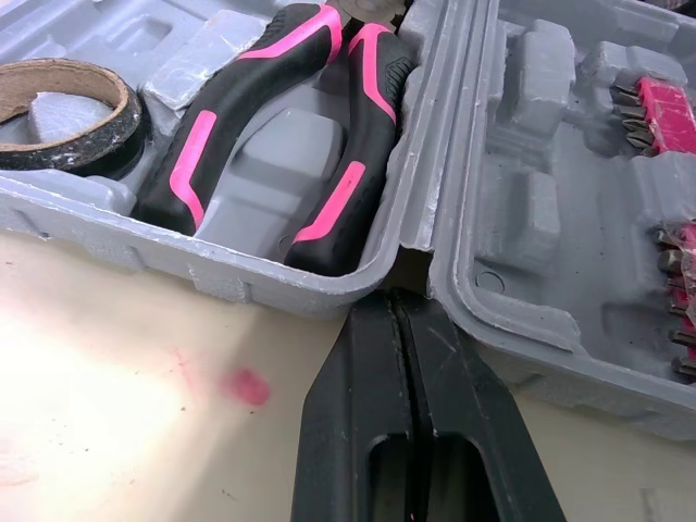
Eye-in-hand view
Query: What distance is the pink-and-black pliers at (367, 139) from the camera at? Round it.
Result: 11 cm.
Query: For the spot at pixel (125, 446) and the spot at pixel (263, 97), which is farther from the camera?
Result: The spot at pixel (263, 97).
Query: Let me know how far beyond the spot at pixel (326, 271) the spot at pixel (648, 234) sits along the viewing direction. Round it.
Result: 3 cm.
Query: Is the spot at pixel (315, 45) more remote from the camera than the tape roll at (63, 106)?
Result: Yes.
Query: Depth reading at the spot at pixel (675, 452)? Round it.
Result: 10 cm.
Query: What's the straight distance from the pink-and-black pliers at (367, 139) over to the tape roll at (63, 106)? Round it.
Result: 8 cm.
Query: Let me check the distance from the spot at pixel (648, 234) to the spot at pixel (675, 452). Round it.
Result: 6 cm.
Query: Distance from camera to the spot at pixel (135, 72): does it exceed 7 cm?
Result: Yes.
